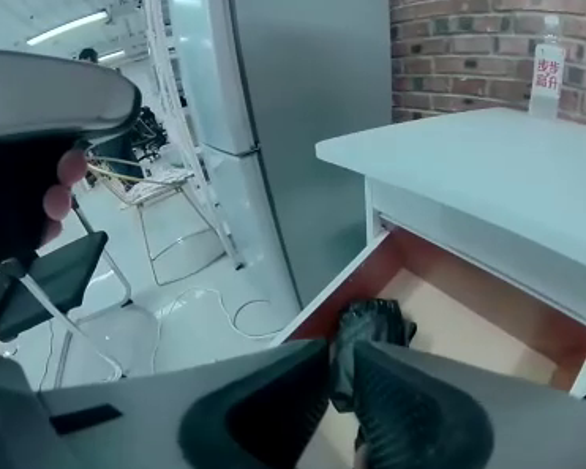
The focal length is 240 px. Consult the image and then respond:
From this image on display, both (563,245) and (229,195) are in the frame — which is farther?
(229,195)

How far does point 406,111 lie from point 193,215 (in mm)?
1679

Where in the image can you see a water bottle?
[548,70]

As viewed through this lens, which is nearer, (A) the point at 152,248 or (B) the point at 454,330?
(B) the point at 454,330

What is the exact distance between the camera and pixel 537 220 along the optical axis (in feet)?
0.307

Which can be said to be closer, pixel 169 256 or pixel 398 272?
pixel 398 272

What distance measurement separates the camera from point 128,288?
1150 millimetres

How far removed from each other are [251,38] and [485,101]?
60.8 centimetres

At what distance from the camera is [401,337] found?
0.262m

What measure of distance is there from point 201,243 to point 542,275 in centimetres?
160.8

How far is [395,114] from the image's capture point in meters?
0.738

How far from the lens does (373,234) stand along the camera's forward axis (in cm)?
30.8

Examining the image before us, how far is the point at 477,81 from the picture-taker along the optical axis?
1.449ft

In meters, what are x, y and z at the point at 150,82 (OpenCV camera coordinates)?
(-3.272, -3.211, 4.483)

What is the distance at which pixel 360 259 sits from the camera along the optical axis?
0.306m

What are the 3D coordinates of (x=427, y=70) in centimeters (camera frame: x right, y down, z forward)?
(39.1, -50.7, 55.4)

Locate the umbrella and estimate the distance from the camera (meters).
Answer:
(373, 321), 0.271 meters

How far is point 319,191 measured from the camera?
66.8 cm

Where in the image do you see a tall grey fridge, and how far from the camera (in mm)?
(285, 46), 439 mm

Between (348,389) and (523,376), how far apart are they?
8.58 inches
